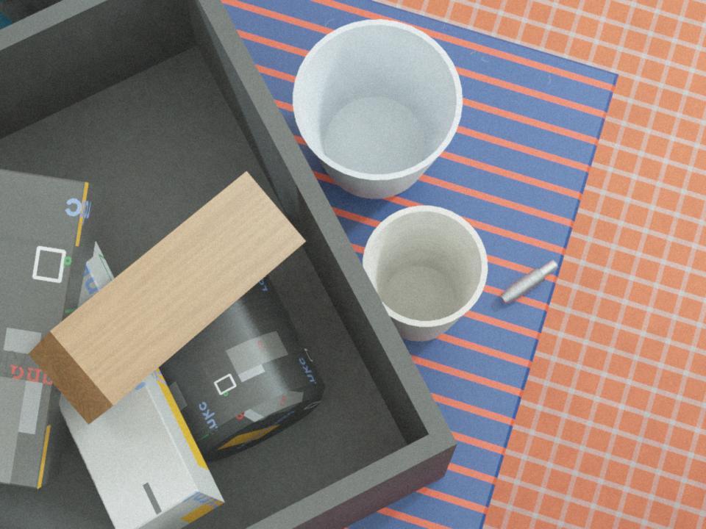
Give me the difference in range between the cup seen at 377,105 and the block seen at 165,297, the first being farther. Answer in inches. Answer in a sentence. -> It's 7.2 inches farther away.
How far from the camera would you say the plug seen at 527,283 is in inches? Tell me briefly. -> 41.7 inches, roughly.
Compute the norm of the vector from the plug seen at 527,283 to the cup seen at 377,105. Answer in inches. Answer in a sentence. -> My estimate is 5.4 inches.
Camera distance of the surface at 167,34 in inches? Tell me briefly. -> 41.8 inches.
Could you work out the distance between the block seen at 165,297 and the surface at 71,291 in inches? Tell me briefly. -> Best guess: 2.3 inches.
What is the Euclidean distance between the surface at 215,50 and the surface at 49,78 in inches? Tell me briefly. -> Just about 3.8 inches.
